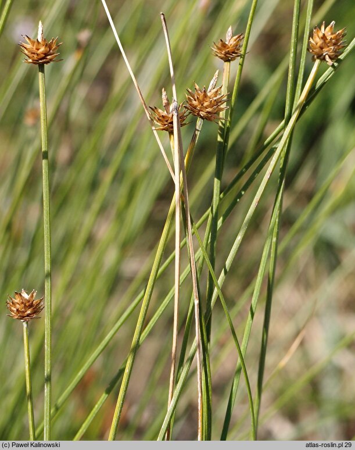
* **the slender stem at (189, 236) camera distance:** 14.6 cm.
